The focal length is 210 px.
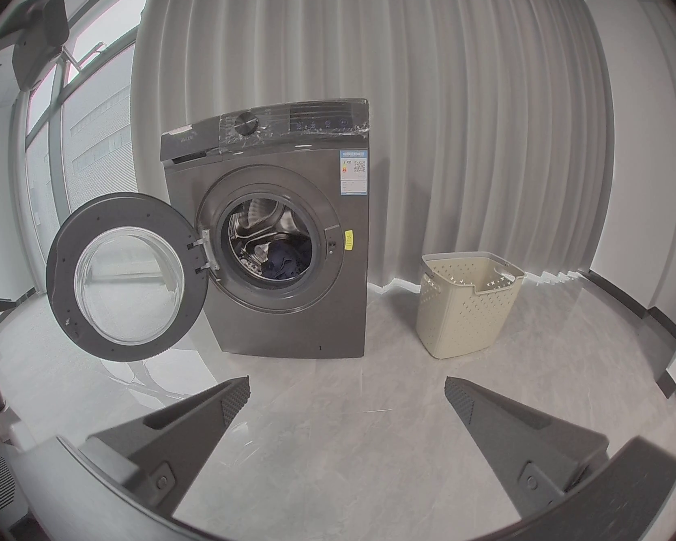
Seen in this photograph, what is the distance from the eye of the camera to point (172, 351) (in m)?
0.792

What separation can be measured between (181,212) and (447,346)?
100.2 centimetres

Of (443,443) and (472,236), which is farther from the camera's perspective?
(472,236)

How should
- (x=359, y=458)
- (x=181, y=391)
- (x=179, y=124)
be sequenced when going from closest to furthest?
(x=359, y=458) → (x=181, y=391) → (x=179, y=124)

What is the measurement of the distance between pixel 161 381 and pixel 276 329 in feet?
1.840

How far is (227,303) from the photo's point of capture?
0.669 m

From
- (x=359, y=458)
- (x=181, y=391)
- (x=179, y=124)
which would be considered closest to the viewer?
(x=359, y=458)

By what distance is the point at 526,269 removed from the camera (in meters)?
1.195

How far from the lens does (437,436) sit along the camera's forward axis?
18.69 inches

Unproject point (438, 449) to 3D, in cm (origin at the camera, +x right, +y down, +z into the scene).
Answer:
(28.1, 50.2, 43.9)

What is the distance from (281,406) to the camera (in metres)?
0.599

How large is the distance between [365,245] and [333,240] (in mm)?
88

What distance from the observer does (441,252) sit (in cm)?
114.7

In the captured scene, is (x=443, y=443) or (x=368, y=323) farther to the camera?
(x=368, y=323)

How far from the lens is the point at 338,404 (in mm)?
606

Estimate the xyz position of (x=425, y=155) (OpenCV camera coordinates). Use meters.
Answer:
(0.443, -0.588, 0.943)

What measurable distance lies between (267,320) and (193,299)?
252 millimetres

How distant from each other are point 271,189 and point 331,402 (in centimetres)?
66.3

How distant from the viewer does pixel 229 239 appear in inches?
24.22

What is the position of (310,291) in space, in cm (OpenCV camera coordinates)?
(-8.3, 6.3, 64.2)

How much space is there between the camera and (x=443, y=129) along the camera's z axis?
862mm

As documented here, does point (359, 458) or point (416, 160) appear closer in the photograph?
point (359, 458)

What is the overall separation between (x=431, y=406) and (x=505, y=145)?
1.322 meters
